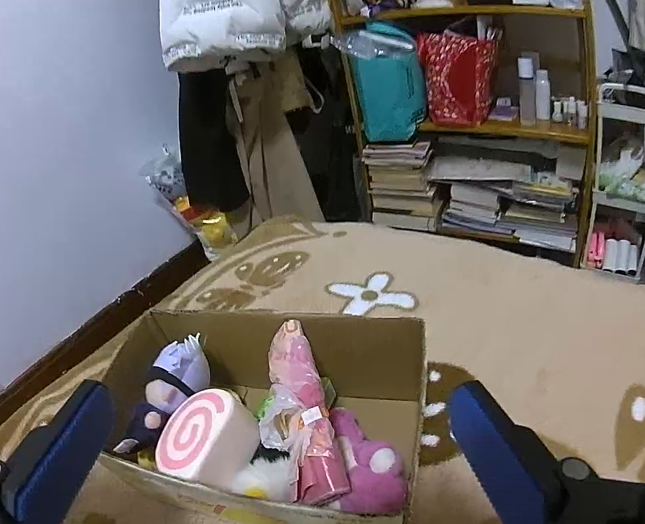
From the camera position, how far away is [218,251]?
4.357 ft

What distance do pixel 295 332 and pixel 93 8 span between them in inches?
48.88

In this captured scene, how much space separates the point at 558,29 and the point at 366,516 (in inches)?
50.08

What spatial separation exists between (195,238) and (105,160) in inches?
19.04

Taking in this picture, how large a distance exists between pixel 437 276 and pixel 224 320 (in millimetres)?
292

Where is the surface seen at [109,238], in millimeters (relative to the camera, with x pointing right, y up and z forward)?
(-686, 80, 1175)

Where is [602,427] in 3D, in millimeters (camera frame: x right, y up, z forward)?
(258, -146, 277)

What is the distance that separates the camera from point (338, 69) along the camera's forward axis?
1.203m

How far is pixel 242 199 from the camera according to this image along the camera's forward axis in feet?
4.010

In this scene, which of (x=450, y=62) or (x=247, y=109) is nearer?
(x=450, y=62)

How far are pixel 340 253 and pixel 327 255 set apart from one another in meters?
0.018

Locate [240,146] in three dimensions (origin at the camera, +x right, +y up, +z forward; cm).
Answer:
(-24.1, 34.8, 115.3)

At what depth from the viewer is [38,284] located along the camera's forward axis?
99.6 centimetres

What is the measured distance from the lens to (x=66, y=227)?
40.98 inches

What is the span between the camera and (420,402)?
228mm

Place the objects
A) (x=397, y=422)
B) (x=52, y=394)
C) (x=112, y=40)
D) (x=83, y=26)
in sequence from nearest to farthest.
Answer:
1. (x=397, y=422)
2. (x=52, y=394)
3. (x=83, y=26)
4. (x=112, y=40)

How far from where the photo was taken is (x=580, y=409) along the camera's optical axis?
11.81 inches

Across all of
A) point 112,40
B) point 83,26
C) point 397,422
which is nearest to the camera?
point 397,422

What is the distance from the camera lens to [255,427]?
0.905 ft

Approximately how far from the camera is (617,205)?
0.831 m

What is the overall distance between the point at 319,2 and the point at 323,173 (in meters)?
0.547

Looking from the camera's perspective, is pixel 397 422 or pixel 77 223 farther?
pixel 77 223

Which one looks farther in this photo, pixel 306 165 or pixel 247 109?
pixel 306 165
